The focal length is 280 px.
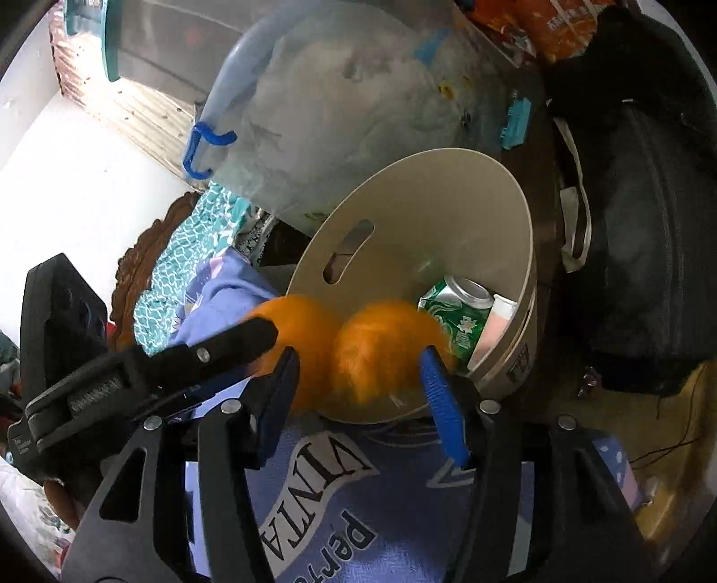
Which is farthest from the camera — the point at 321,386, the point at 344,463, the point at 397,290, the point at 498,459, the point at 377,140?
the point at 397,290

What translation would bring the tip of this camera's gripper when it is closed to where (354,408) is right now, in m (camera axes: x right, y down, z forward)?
(-0.003, 0.026, 0.005)

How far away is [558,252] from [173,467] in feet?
1.38

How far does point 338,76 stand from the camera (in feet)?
0.61

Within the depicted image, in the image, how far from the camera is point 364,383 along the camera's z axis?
0.428ft

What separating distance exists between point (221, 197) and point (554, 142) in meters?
1.41

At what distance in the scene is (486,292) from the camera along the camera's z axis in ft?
0.92

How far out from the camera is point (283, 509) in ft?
0.37

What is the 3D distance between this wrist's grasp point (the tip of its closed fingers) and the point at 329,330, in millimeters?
36

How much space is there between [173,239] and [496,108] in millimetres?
2252

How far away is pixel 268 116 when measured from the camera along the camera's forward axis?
23.2 cm

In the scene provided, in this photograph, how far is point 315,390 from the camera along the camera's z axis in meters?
0.14

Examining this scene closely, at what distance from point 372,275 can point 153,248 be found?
2381mm

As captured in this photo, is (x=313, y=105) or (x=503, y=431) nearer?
(x=503, y=431)

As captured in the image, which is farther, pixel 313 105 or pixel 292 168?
pixel 292 168

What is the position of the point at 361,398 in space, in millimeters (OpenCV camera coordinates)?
(2, 55, 131)

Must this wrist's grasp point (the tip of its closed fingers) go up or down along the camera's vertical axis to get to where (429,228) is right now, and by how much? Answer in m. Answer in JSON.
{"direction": "up", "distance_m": 0.096}

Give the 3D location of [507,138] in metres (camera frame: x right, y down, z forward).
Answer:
(0.278, -0.280, 0.407)

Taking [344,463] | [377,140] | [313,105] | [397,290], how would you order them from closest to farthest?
1. [344,463]
2. [313,105]
3. [377,140]
4. [397,290]

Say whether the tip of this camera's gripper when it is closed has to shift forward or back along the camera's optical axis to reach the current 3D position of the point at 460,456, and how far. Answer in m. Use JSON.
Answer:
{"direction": "back", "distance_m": 0.063}

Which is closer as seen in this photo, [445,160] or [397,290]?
[445,160]

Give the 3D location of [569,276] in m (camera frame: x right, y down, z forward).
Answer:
(0.285, -0.016, 0.293)

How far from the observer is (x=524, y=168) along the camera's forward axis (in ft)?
1.22

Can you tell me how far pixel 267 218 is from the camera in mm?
584

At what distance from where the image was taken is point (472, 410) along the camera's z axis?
7.6 cm

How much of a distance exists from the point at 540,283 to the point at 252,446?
0.34m

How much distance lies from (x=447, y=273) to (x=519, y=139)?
335 millimetres
